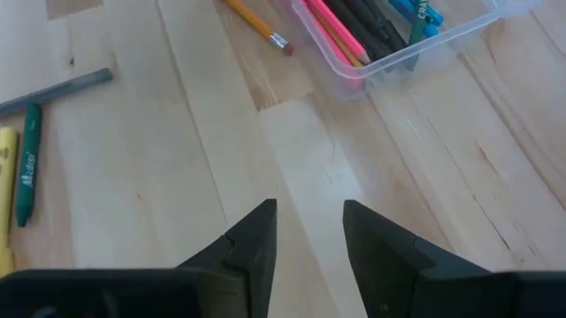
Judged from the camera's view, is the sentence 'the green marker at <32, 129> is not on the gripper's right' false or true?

true

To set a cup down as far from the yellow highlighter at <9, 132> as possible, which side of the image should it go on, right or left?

right

